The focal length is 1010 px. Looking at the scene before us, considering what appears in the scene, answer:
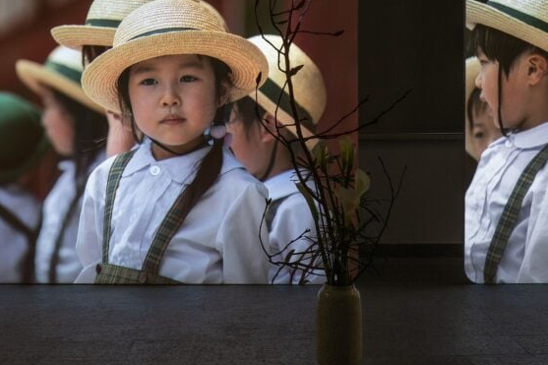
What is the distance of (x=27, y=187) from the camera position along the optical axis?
5.57 m

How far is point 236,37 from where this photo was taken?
5.38 m

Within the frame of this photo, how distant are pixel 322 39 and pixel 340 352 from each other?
251cm

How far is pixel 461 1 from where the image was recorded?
708cm

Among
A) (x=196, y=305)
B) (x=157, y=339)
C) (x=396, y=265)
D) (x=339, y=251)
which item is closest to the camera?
(x=339, y=251)

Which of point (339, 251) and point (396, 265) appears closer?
point (339, 251)

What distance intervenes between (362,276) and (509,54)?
1.54 metres

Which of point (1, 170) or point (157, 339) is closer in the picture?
point (157, 339)

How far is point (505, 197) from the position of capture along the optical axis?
5.54 metres

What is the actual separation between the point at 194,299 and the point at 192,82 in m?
1.19

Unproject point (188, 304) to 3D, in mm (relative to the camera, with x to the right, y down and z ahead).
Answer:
(-421, 600, 4957)

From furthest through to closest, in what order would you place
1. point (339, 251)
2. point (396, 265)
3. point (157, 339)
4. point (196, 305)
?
point (396, 265) > point (196, 305) > point (157, 339) > point (339, 251)

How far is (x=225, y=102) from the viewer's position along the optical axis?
5465 millimetres

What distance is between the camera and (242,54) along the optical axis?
17.7 feet

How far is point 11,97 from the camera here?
18.4ft

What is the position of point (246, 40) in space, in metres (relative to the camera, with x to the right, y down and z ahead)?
(-0.15, -0.76, 5.39)

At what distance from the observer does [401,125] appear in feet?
23.1

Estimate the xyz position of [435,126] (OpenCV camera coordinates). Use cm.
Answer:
(113, -39, 706)

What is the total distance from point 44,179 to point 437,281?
2.29m

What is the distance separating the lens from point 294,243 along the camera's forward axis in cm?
538

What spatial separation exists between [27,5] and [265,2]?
132cm

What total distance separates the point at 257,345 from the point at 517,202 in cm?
213

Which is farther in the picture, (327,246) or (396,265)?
(396,265)
